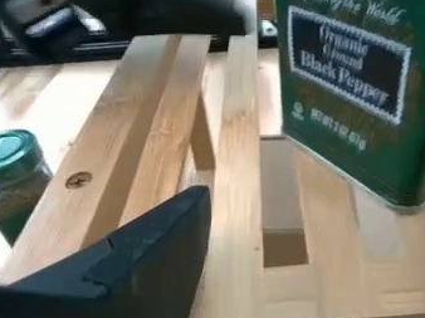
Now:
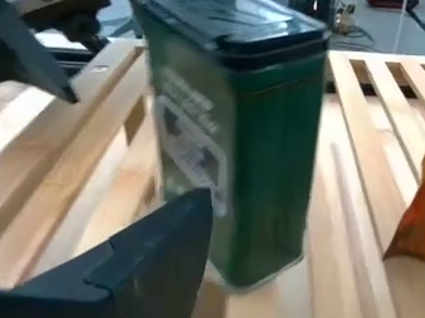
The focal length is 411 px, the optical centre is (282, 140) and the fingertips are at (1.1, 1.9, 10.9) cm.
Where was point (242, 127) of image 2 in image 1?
out of view
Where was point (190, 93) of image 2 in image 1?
out of view
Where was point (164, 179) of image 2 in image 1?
[286, 112]
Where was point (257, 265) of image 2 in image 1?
out of view
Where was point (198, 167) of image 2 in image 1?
[349, 80]
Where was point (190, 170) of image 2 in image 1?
[334, 87]
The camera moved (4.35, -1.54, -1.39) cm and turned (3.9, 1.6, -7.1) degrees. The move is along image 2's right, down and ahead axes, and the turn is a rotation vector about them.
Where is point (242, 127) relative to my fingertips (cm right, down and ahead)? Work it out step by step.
In image 1: out of view, so can't triangulate
Depth ≈ 9.8 cm
Right of the camera = (x − centre x) × depth / focal length = (242 − 282) × 9.8 / 411 = -1.0 cm
Down from the camera = (y − centre y) × depth / focal length = (127 − 140) × 9.8 / 411 = -0.3 cm
Offset = (right, down, depth) − fingertips = (-1.0, -0.3, 9.8) − (1.1, 1.9, 10.9) = (-2.1, -2.2, -1.1) cm
Between the fingers? no
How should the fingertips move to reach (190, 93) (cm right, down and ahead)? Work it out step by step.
In image 1: out of view, so can't triangulate
Depth ≈ 10.8 cm
Right of the camera = (x − centre x) × depth / focal length = (190 − 282) × 10.8 / 411 = -2.4 cm
Down from the camera = (y − centre y) × depth / focal length = (93 − 140) × 10.8 / 411 = -1.2 cm
Offset = (right, down, depth) − fingertips = (-2.4, -1.2, 10.8) − (1.1, 1.9, 10.9) = (-3.5, -3.1, -0.1) cm
Between the fingers? no
